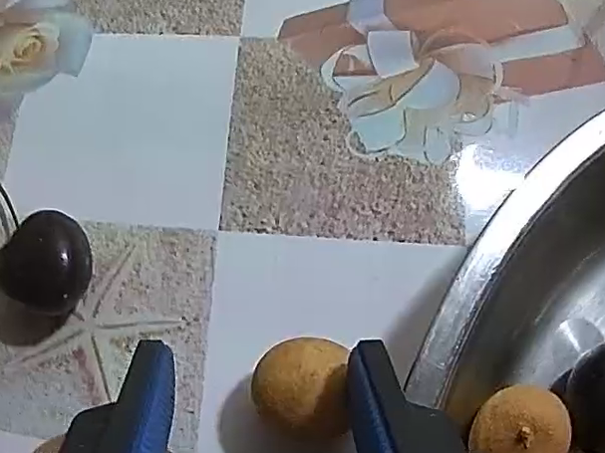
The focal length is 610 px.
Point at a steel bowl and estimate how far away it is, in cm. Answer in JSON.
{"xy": [507, 215], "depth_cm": 12.8}
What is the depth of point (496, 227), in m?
0.127
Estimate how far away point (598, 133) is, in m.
0.132
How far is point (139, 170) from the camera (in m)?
0.172
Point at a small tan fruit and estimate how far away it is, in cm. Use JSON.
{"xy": [300, 386], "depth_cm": 12.8}
